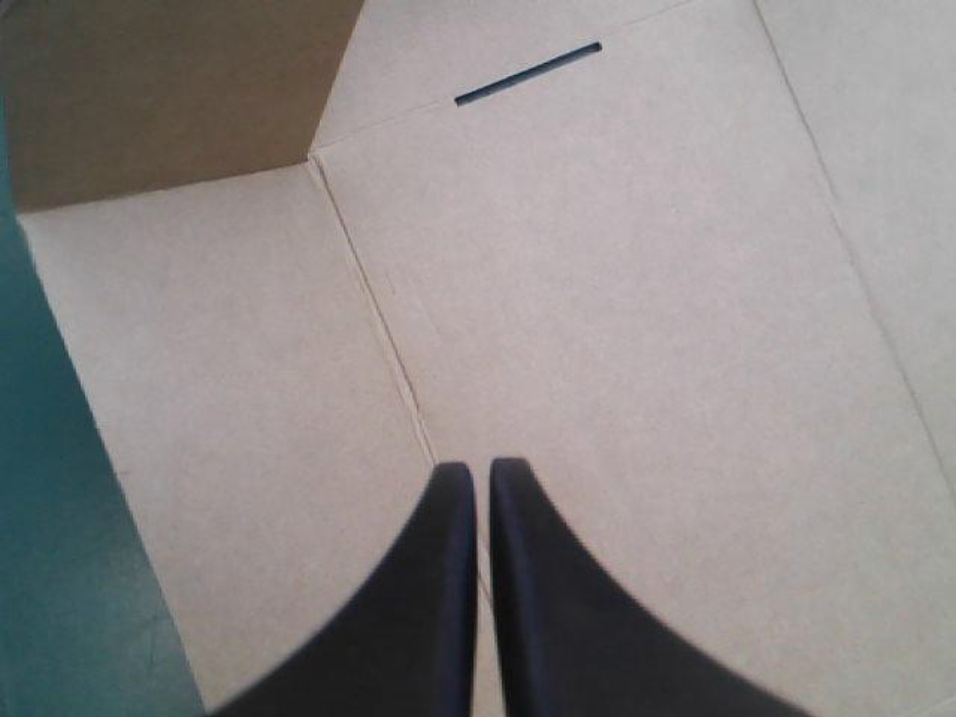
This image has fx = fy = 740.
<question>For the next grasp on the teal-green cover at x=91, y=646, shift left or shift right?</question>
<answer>left</answer>
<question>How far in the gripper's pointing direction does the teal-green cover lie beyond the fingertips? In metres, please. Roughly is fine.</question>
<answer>roughly 0.12 meters</answer>
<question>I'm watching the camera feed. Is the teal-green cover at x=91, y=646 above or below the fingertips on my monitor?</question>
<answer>below</answer>
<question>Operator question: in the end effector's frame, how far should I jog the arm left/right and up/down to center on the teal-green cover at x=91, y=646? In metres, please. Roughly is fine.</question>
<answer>0.14 meters to the left; 0.14 meters down</answer>
